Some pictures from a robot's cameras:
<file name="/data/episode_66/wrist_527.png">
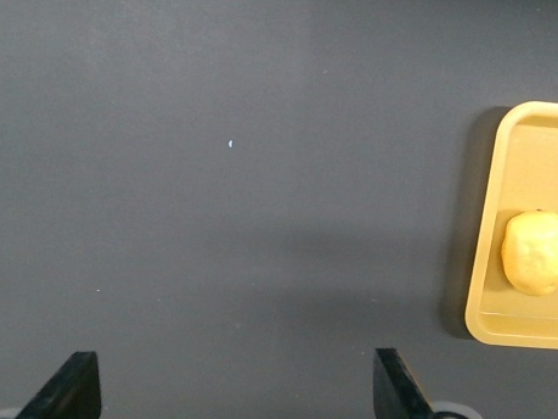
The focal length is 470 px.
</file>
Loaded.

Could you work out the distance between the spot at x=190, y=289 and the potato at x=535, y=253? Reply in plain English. The actual distance between the spot at x=190, y=289 and the potato at x=535, y=253 is close to 363 mm.
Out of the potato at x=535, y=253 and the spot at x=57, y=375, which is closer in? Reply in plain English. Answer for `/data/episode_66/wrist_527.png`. For the potato at x=535, y=253 versus the spot at x=57, y=375, closer to the camera is the spot at x=57, y=375.
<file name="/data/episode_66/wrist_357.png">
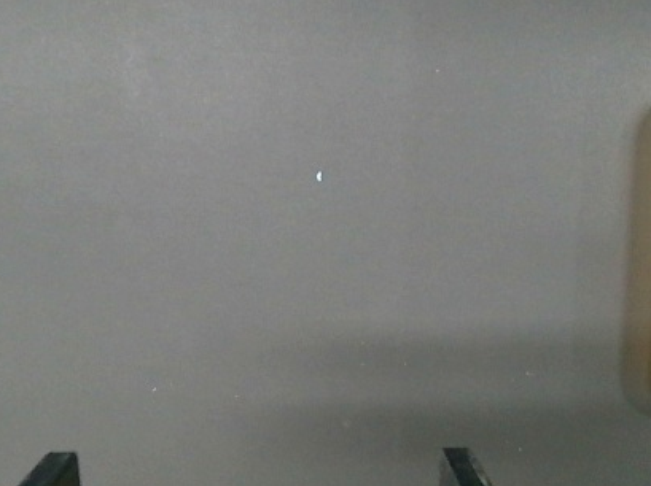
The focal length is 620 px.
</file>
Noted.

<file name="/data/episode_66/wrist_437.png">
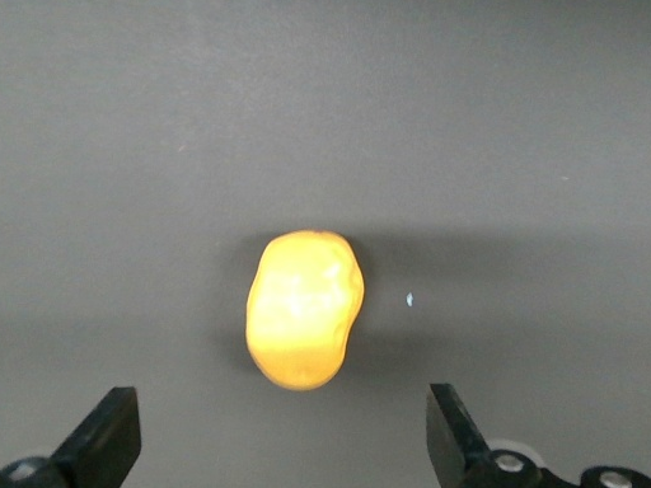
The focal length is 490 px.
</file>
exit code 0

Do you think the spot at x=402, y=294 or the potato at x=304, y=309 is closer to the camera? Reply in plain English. The nearer to the camera, of the spot at x=402, y=294 and the potato at x=304, y=309, is the potato at x=304, y=309.
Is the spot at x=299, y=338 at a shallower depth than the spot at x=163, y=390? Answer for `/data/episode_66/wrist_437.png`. Yes.
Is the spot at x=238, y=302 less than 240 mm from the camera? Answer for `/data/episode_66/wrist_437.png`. No.
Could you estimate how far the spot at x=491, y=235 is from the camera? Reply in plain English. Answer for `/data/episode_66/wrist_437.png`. The depth of the spot at x=491, y=235 is 308 mm.
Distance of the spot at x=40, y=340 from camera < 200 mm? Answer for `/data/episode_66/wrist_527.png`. No.
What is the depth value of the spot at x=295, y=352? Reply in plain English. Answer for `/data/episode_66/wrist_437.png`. From the lens, the spot at x=295, y=352 is about 269 mm away.
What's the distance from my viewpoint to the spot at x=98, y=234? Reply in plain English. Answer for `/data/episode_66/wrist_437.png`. The distance from the camera to the spot at x=98, y=234 is 302 mm.
